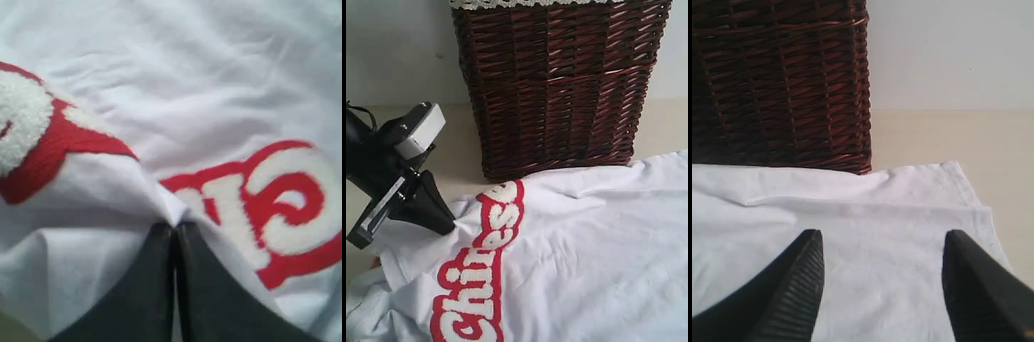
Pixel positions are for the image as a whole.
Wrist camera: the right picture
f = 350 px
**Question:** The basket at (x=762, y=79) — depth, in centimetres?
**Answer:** 39.9 cm.

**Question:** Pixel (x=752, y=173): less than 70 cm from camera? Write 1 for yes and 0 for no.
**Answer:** 1

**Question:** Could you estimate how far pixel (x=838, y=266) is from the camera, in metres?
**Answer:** 0.355 m.

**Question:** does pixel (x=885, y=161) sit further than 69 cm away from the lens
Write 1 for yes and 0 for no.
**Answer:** 0

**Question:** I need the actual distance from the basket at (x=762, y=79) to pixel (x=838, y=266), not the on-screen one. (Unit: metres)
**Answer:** 0.221 m.

